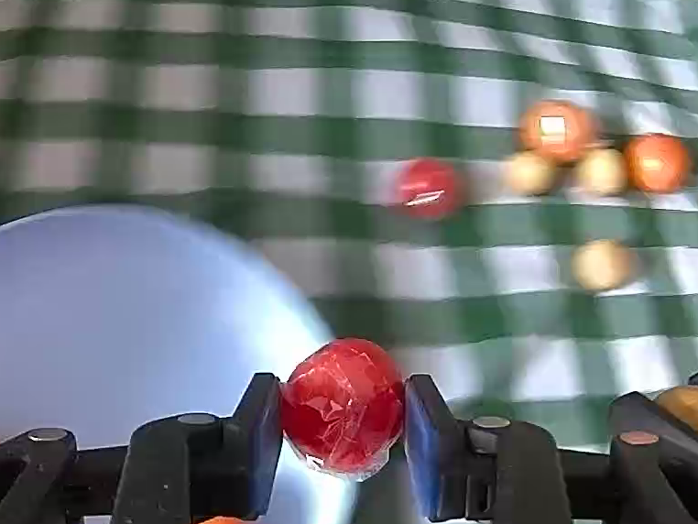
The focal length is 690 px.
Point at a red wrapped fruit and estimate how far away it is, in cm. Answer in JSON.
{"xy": [343, 421], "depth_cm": 13.5}
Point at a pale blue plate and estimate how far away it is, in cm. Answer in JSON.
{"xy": [73, 321], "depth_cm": 26.8}
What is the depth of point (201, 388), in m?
0.27
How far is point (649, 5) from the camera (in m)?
0.48
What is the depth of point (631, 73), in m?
0.45
